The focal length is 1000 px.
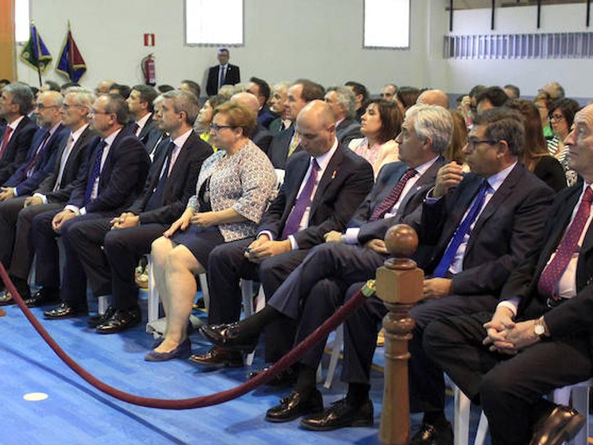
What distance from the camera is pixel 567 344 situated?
139 inches

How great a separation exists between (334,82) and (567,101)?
11.2 meters

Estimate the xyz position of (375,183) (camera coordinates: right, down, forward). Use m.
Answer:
(0.39, -0.19, 4.93)

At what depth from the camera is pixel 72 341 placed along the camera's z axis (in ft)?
18.2

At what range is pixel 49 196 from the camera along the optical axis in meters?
6.71

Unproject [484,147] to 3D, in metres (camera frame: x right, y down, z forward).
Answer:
(0.75, -0.30, 4.07)

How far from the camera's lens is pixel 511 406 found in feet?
11.3

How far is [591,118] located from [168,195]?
3002 millimetres

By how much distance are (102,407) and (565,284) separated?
2.11 m

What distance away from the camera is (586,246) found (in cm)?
358

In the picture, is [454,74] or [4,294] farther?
[454,74]

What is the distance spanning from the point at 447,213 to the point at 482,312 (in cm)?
57

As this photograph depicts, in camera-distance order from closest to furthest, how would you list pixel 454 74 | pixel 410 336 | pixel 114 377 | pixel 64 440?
pixel 410 336, pixel 64 440, pixel 114 377, pixel 454 74

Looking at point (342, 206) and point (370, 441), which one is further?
point (342, 206)

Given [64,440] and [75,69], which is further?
[75,69]

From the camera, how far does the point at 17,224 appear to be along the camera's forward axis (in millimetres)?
6590

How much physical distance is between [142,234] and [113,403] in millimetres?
1446

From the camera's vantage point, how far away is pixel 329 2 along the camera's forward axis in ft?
56.3

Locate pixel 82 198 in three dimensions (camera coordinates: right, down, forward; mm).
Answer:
(-1404, -156, 6483)

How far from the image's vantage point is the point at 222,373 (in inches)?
197

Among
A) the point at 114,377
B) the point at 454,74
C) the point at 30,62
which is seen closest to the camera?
the point at 114,377

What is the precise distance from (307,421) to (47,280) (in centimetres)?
276

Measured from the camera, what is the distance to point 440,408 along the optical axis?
3.99 metres
